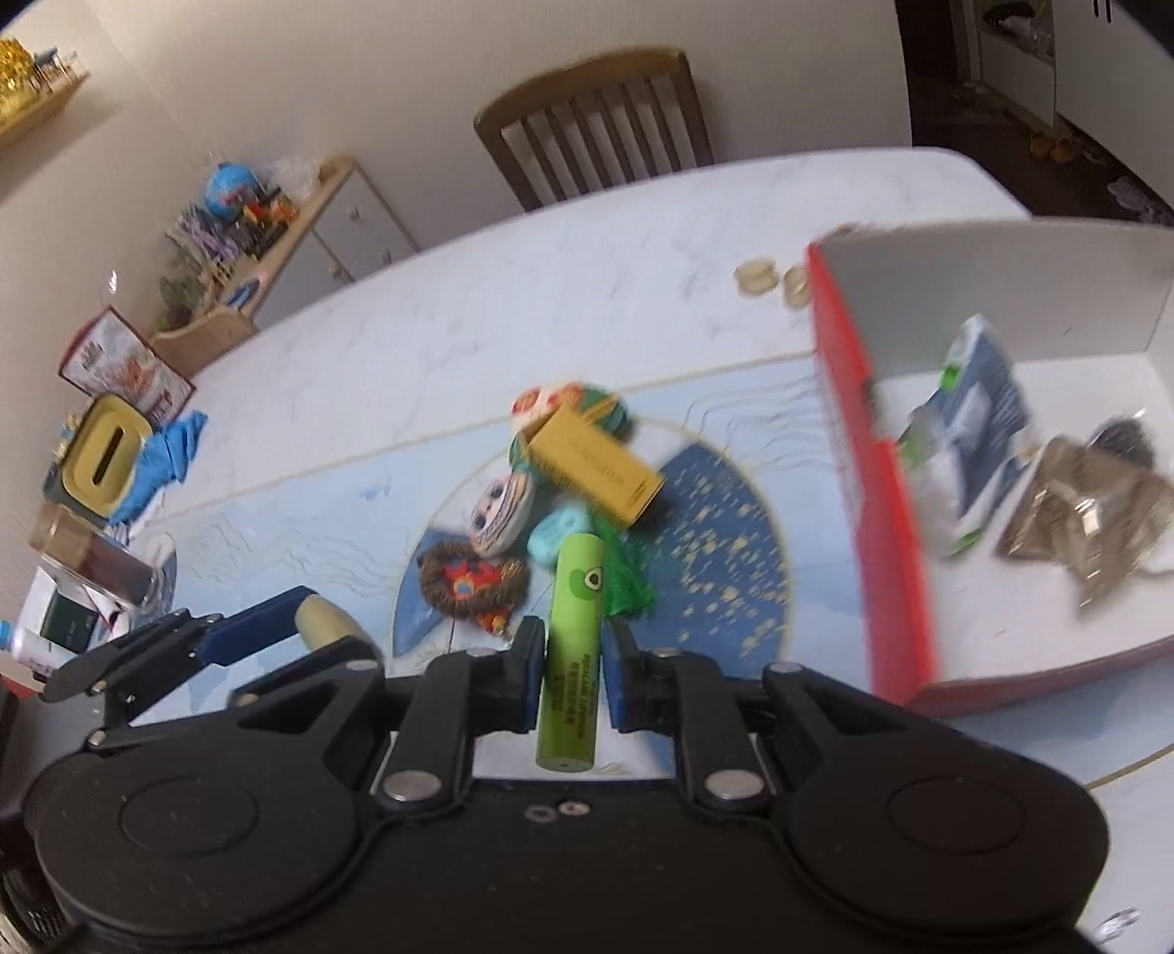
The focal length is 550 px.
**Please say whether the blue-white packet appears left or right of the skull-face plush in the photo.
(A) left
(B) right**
B

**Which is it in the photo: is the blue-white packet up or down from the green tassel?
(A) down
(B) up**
B

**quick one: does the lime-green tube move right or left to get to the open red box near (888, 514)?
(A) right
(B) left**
A

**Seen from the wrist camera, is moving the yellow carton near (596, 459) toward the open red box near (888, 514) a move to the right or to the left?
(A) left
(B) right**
B

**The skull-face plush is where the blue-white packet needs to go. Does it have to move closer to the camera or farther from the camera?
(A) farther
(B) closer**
A

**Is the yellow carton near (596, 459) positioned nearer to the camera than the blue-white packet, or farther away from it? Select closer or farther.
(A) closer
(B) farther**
B

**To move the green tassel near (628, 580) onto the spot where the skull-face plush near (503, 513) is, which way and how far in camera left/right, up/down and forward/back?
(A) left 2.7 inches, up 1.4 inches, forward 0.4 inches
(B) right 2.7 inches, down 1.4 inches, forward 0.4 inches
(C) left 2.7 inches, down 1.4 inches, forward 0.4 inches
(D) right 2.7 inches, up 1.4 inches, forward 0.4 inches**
A

